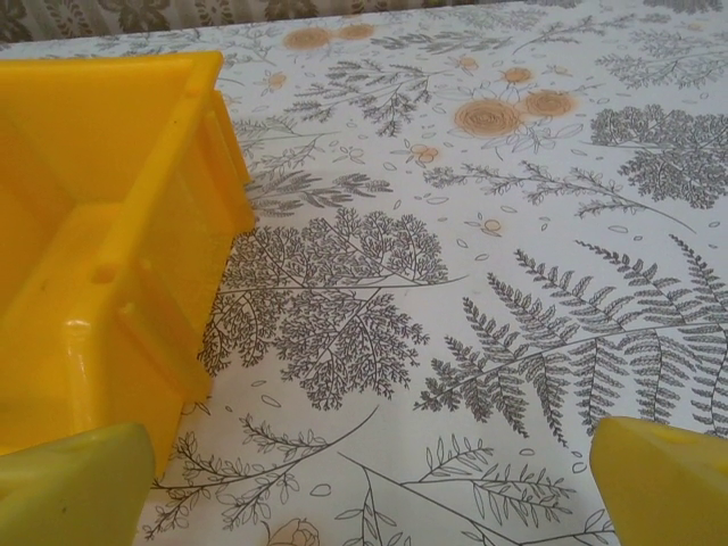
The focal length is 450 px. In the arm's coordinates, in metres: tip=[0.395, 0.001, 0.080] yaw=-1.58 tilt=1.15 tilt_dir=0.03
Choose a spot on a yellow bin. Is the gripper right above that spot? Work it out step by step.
Yellow bin: pixel (102, 284)
Going straight down, the gripper lands at: (388, 514)
Offset right in the picture ≈ -0.068 m
Offset up in the picture ≈ 0.038 m
Picture right, in the arm's axes = (cos(yaw), sin(yaw)) = (cos(-1.58), sin(-1.58)) = (-0.009, -1.000)
Picture up, in the arm's axes = (-sin(yaw), cos(yaw)) = (1.000, -0.009)
Move = offset right × picture right + offset up × picture up = -0.068 × (-0.009, -1.000) + 0.038 × (1.000, -0.009) = (0.039, 0.068) m
Goal = tip + move = (0.395, 0.001) + (0.039, 0.068) = (0.434, 0.069) m
Distance to move = √(0.039² + 0.068²) = 0.078 m
Lined up (within 0.02 m)? 0.078 ≥ 0.02, so no
